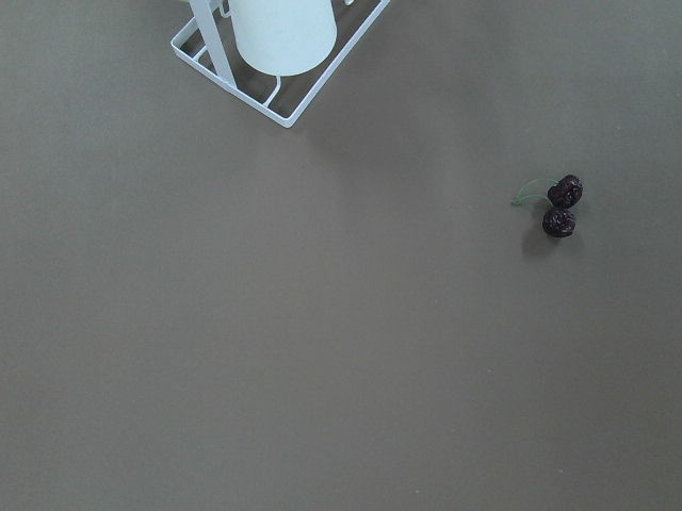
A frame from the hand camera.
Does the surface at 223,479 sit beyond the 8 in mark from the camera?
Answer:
Yes.
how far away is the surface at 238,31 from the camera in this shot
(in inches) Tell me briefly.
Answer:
13.6 in or so.
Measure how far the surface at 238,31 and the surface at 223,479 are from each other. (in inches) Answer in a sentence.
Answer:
I get 13.0 in.
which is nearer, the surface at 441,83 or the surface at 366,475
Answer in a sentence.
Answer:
The surface at 366,475 is the nearer one.
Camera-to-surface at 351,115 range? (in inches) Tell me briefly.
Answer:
17.6 in, roughly.
